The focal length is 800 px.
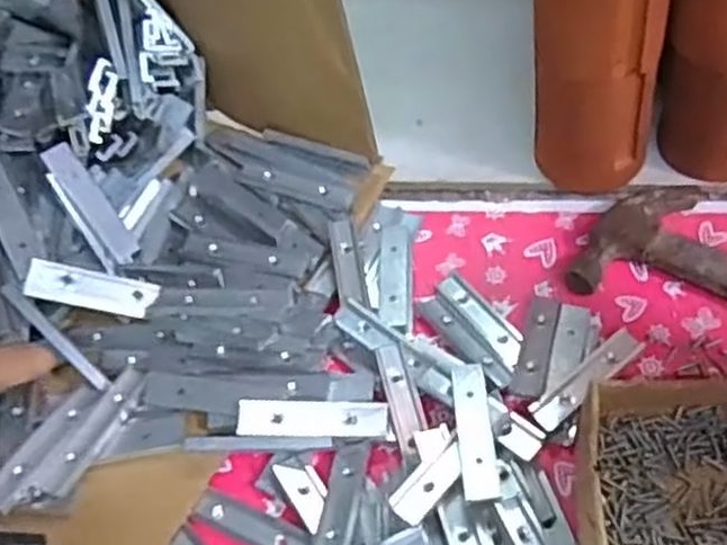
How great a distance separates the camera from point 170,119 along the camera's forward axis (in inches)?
22.37

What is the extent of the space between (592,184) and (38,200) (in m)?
0.35

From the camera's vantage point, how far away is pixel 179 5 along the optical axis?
1.765 feet

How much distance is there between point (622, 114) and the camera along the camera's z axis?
47.6 cm

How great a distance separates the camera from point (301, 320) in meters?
0.49

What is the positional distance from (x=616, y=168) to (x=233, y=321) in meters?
0.26

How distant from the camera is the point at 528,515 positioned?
398mm

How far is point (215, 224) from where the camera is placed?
54.1 centimetres

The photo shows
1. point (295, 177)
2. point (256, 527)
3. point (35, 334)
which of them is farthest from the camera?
point (295, 177)

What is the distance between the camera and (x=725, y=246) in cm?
49.0

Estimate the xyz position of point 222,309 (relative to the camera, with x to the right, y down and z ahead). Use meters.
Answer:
(-0.081, 0.021, 0.494)

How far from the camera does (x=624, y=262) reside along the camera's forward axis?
49.3 centimetres

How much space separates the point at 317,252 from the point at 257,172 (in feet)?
0.25

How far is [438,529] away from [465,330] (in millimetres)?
131

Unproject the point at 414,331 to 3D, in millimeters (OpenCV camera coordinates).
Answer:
(33, 36, 494)

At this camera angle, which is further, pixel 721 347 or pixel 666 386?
pixel 721 347

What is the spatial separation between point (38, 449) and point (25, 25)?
0.29m

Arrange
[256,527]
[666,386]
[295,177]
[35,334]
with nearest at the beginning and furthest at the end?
1. [666,386]
2. [256,527]
3. [35,334]
4. [295,177]

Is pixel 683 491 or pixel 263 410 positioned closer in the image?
pixel 683 491

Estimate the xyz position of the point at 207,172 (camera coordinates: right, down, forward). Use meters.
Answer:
(-0.104, -0.069, 0.573)

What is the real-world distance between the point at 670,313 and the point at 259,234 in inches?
10.35

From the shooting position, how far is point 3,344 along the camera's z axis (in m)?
0.47

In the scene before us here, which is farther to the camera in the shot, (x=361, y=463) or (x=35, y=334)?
(x=35, y=334)
